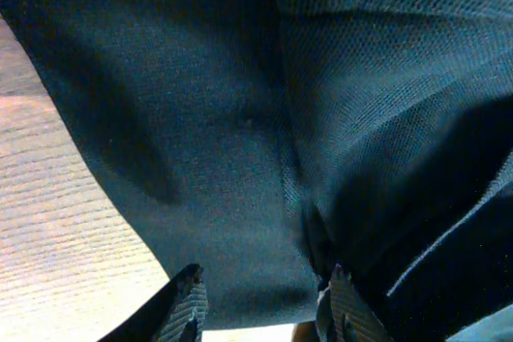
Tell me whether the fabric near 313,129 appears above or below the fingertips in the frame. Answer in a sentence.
In the frame, the fabric near 313,129 is above the fingertips.
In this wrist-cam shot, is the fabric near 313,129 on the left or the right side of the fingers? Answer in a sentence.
To line up with the fabric near 313,129, the gripper must shift right.
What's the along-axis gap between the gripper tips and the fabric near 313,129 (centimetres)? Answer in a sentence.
Depth-wise, along the approach, the fabric near 313,129 lies in front of the fingers by 2.3 cm.
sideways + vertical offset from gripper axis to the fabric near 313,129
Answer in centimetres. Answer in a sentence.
Aligning the claw with the fabric near 313,129 in the tool frame takes 1.5 cm to the right and 4.0 cm up.
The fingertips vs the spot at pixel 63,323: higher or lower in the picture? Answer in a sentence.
The fingertips are higher in the picture.
